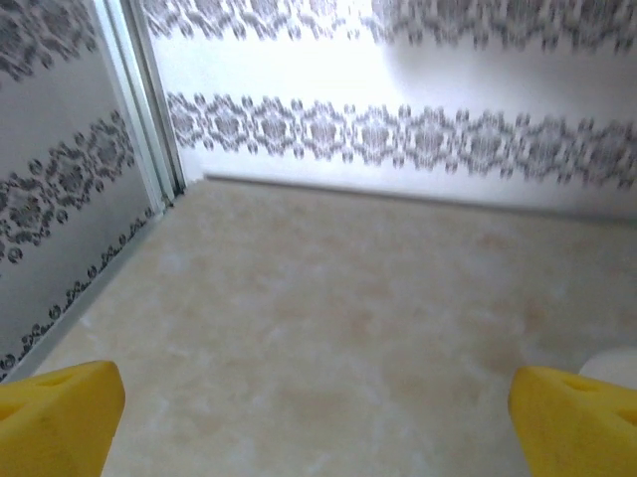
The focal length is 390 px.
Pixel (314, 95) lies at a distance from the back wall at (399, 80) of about 9.3 centimetres.
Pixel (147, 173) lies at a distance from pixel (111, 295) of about 20.3 centimetres.
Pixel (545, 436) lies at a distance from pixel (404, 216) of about 37.4 centimetres.
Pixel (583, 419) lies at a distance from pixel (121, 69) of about 49.7 centimetres.
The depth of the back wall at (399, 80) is 40.2 centimetres.
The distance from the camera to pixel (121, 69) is 43.0 centimetres.
